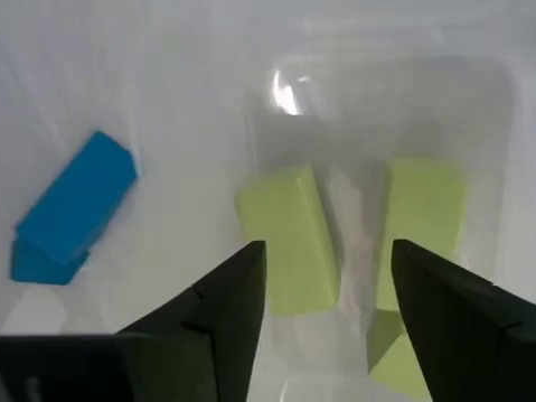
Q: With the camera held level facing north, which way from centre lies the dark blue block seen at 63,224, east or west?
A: west
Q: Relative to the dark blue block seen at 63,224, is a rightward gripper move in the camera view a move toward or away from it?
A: away from
